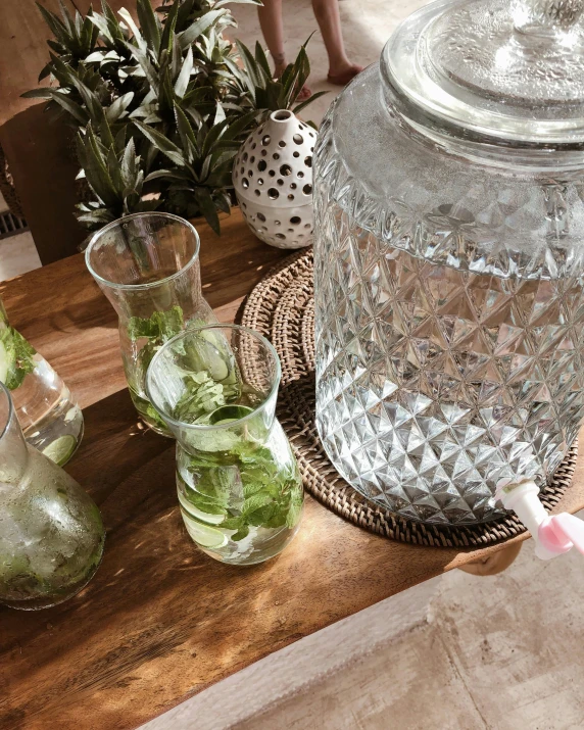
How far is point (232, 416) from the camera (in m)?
0.44
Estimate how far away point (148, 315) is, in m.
0.47
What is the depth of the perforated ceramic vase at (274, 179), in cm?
57.7
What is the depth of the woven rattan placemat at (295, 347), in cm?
52.1
